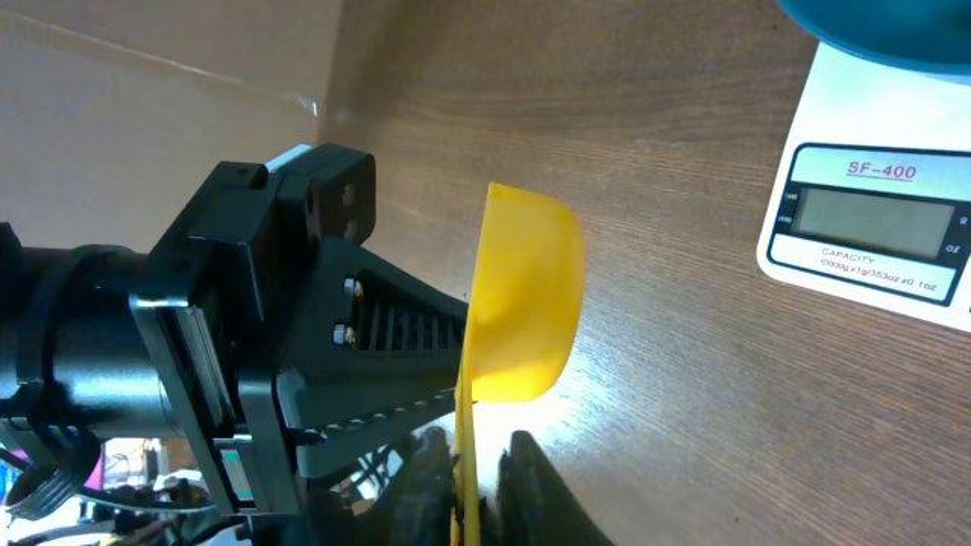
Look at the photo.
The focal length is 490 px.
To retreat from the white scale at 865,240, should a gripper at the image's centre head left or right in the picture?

Left

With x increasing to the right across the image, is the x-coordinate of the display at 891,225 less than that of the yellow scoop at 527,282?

No

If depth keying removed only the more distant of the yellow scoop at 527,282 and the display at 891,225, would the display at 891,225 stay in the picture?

No

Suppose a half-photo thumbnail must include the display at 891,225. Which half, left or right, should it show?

Right

